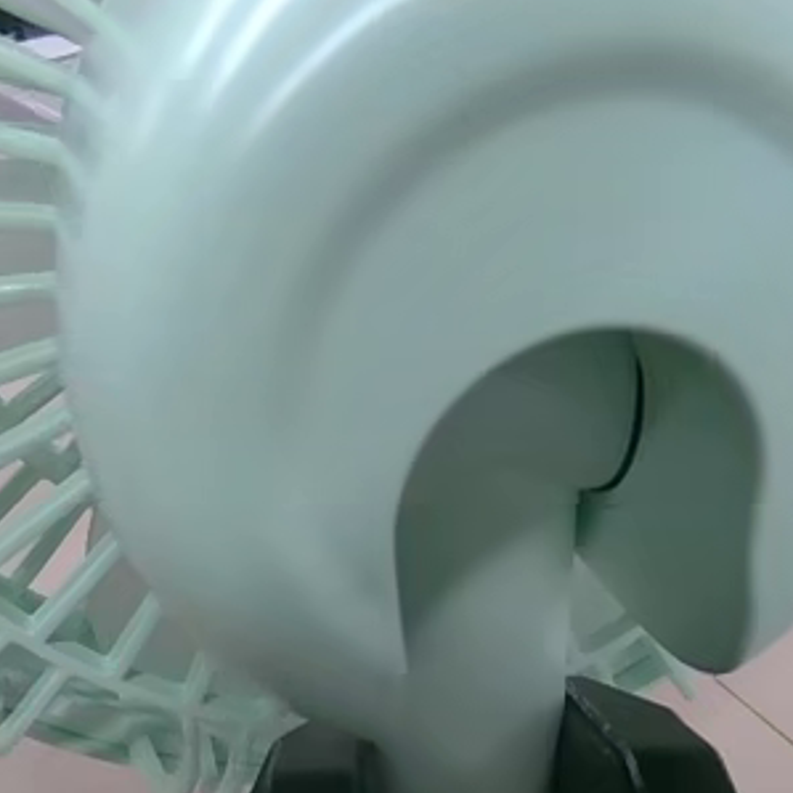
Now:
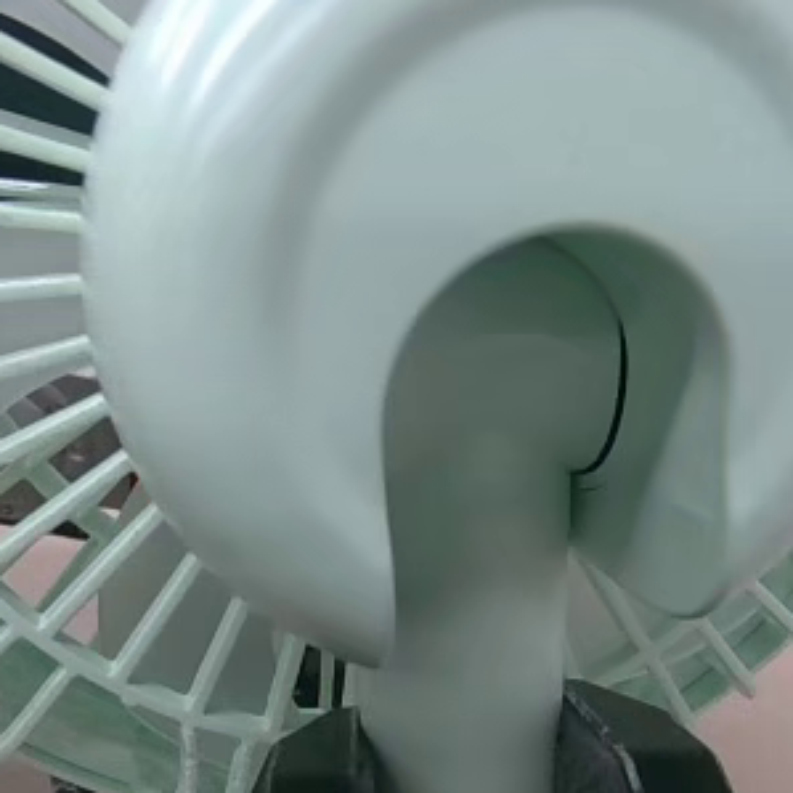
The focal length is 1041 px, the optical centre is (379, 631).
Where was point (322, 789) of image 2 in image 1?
on the gripper
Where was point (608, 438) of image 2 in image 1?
on the gripper
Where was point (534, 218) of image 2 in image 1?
moved
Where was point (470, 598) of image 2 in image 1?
moved
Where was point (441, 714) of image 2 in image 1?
moved
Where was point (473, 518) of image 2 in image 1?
moved
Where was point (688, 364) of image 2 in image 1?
moved
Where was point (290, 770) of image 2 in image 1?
on the gripper
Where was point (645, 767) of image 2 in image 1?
on the gripper
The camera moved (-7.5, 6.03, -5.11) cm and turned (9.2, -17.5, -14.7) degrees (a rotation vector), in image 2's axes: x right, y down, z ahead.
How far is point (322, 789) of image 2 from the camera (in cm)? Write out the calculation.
Same point in image 1: it moves with the camera, so can't triangulate
Depth ≈ 7.3 cm
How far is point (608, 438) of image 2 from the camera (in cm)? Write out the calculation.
Same point in image 1: it moves with the camera, so can't triangulate
Depth ≈ 7.3 cm
